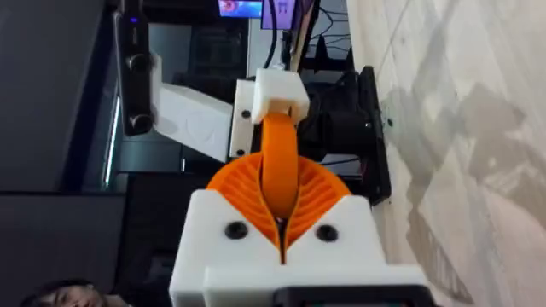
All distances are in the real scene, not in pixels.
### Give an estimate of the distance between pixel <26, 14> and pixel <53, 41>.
0.20 m

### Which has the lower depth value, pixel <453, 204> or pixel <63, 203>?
pixel <453, 204>

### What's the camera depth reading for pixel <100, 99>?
2.00 m

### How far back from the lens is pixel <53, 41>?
1.73 m

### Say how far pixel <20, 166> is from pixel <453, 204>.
1.88 m

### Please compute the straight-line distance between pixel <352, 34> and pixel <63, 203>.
1.21 m

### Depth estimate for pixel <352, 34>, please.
0.57 m

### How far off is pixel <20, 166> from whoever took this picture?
1.52 m

